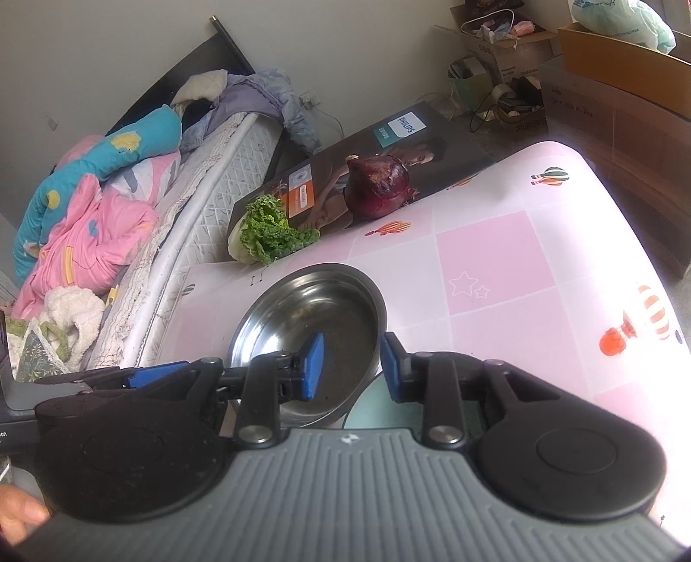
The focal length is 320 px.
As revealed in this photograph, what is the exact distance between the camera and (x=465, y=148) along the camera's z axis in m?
0.499

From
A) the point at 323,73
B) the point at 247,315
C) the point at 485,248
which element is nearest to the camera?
the point at 485,248

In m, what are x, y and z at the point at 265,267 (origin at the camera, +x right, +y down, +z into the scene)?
(-0.127, 0.007, 0.476)

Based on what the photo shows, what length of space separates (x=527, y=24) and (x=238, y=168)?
4.198 ft

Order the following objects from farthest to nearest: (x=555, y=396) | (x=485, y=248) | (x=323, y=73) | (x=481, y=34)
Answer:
1. (x=323, y=73)
2. (x=481, y=34)
3. (x=485, y=248)
4. (x=555, y=396)

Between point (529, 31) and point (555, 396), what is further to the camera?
point (529, 31)

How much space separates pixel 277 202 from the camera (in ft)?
1.795

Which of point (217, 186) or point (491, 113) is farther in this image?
point (491, 113)

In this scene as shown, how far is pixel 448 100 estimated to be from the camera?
1.447 metres

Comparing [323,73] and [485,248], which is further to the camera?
[323,73]

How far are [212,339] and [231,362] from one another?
0.129m

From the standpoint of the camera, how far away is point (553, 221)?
275mm

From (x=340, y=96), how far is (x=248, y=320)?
153.9cm

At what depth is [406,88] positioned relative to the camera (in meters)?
1.501

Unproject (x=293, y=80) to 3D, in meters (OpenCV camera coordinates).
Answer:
(-0.292, -0.945, 1.473)

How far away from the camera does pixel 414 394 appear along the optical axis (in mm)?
95

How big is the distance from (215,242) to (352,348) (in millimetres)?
688

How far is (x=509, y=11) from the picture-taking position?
85.3 centimetres

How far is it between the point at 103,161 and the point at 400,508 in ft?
3.639

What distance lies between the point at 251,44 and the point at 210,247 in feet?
3.841

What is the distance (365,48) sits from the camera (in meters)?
1.351

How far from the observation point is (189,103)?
1298 millimetres

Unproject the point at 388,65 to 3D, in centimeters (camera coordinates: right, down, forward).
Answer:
(19.4, -100.3, 141.4)
